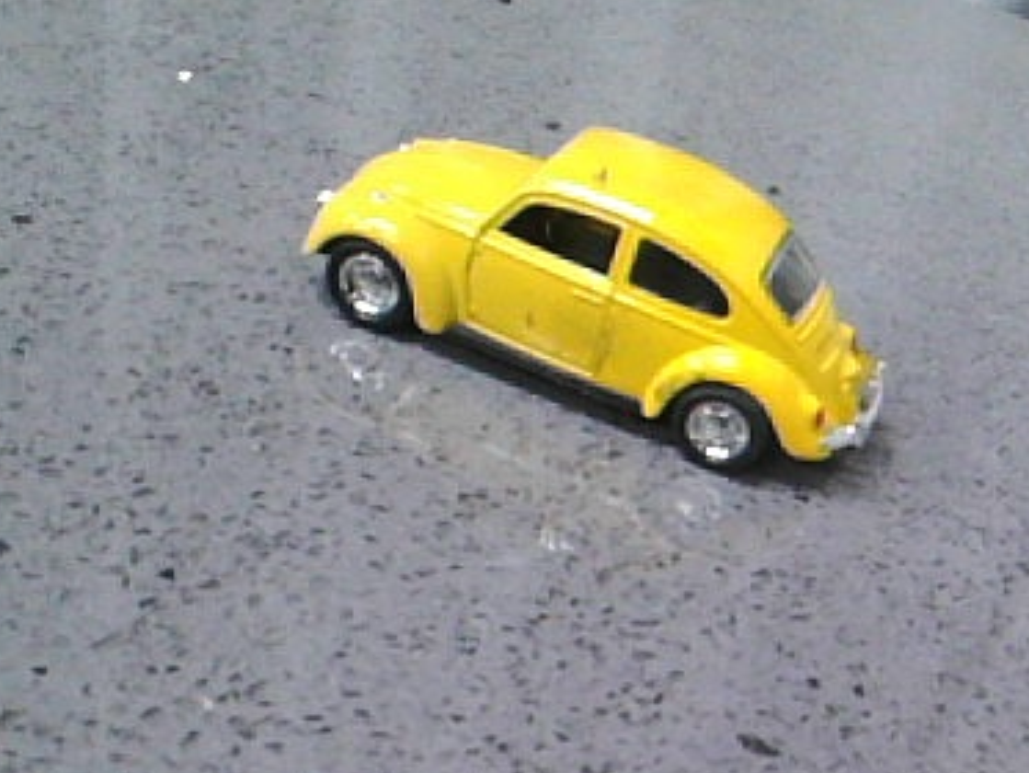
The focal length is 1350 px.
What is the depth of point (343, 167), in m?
0.302
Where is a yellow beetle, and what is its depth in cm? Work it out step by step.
Location: (624, 266)
Edge pixels: (358, 171), (882, 385)
Size in the image = sqrt((882 - 358)^2 + (385 - 171)^2) = 566 px
Real size: about 10.6 cm
Depth = focal length * real size / size in the image = 1350 * 10.6 / 566 = 25.3 cm
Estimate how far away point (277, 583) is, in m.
0.195
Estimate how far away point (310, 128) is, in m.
0.312
